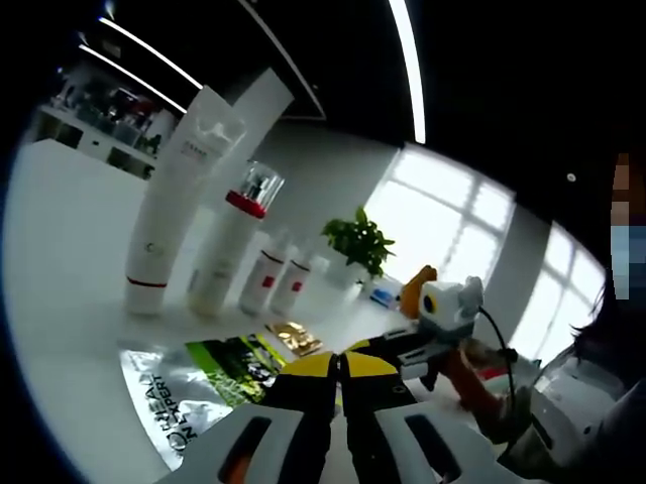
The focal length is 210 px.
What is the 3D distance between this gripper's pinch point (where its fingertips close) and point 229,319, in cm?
15.2

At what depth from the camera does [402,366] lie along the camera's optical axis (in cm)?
21.9

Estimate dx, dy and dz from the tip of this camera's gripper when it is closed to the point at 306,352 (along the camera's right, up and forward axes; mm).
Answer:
(-32, -72, 122)

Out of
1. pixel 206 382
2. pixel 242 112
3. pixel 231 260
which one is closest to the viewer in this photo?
pixel 206 382

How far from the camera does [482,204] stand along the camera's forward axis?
218.0cm

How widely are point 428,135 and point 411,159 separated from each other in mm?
451

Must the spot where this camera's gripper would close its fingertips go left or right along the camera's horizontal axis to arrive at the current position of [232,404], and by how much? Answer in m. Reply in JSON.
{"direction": "left", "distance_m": 0.067}

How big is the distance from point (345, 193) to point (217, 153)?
9.024 feet

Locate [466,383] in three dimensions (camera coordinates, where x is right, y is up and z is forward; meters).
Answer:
(0.222, -0.217, 0.259)

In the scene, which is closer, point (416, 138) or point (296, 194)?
point (416, 138)

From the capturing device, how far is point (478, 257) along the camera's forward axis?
2.11m

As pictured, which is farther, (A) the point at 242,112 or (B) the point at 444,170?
(B) the point at 444,170

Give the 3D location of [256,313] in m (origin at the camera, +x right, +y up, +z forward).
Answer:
(-0.106, -0.081, 0.274)

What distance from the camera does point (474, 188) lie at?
224.7cm

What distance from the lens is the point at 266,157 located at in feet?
11.13

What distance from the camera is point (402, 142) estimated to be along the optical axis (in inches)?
105.79

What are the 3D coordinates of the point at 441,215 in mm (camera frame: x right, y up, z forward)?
(1312, 479, 2364)

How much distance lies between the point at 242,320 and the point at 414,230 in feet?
8.17

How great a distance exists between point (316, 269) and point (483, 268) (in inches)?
82.81

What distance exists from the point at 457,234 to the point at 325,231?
187.1cm

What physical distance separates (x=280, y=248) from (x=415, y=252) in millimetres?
2346

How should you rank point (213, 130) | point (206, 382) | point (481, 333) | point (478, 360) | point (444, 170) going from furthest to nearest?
point (444, 170)
point (481, 333)
point (478, 360)
point (213, 130)
point (206, 382)

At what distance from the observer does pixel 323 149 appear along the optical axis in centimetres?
306.9

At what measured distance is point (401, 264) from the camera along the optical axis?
2.44m

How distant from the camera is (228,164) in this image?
7.819 feet

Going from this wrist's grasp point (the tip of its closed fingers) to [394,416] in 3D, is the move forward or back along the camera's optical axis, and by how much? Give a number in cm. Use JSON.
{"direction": "back", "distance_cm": 7.4}

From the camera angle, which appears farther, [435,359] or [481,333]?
[481,333]
